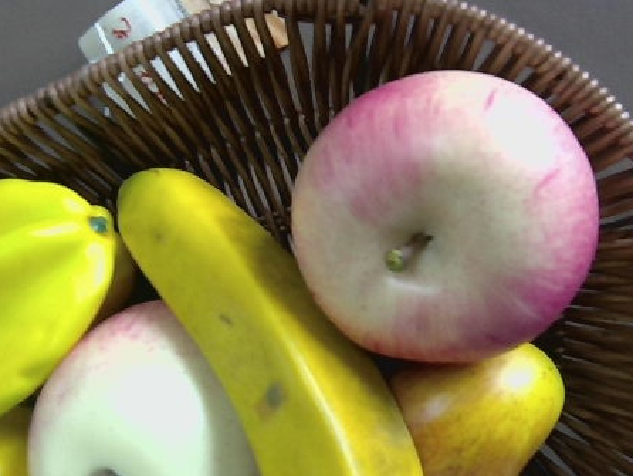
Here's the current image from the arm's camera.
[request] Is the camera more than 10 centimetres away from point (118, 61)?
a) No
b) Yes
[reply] b
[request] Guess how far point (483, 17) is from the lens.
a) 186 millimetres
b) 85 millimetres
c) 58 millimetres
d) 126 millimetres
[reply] a
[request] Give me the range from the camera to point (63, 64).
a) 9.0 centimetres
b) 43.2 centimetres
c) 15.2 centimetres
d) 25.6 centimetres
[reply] d
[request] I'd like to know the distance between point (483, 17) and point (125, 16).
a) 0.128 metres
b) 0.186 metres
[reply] a
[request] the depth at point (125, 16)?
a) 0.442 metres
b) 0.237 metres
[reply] b
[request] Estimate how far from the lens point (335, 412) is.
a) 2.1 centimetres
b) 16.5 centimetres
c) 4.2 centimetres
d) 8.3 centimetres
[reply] b
